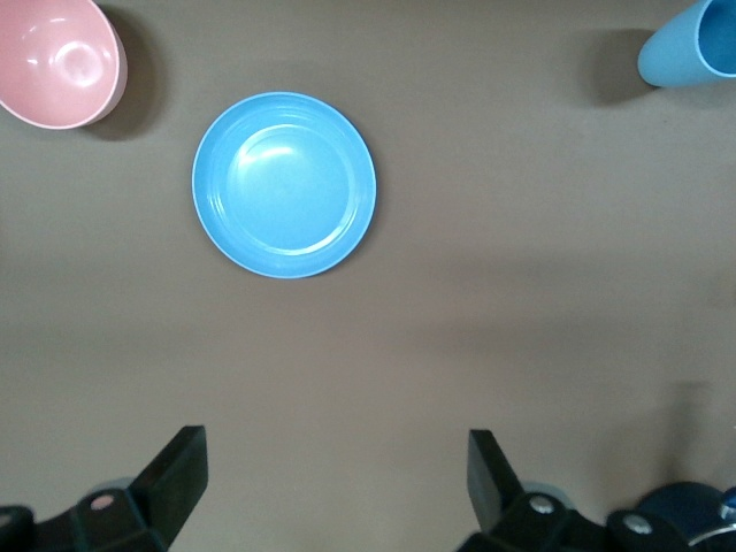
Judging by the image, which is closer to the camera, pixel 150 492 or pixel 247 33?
pixel 150 492

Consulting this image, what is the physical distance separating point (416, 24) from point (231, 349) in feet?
1.403

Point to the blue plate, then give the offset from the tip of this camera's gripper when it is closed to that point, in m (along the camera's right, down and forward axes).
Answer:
(284,183), offset (-0.086, -0.166, 0.337)

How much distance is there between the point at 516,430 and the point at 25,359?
2.064 feet

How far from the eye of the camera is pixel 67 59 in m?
0.462

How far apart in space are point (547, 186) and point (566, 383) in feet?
0.824

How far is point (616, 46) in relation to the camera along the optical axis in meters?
0.479

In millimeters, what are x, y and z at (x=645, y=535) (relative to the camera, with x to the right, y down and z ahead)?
(57, 54, 92)

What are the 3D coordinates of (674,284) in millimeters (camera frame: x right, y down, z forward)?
(372, 8, 540)

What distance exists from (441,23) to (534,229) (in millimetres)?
249

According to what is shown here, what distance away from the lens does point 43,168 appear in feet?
1.631

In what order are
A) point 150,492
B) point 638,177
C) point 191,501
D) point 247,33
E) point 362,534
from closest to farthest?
point 150,492 → point 191,501 → point 247,33 → point 638,177 → point 362,534

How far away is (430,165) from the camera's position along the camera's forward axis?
504mm

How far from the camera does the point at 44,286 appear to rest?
1.730 ft

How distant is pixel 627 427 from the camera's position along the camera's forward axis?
0.583 metres

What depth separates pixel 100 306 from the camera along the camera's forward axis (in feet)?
1.752

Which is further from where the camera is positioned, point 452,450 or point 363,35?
point 452,450

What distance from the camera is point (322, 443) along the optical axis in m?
0.581
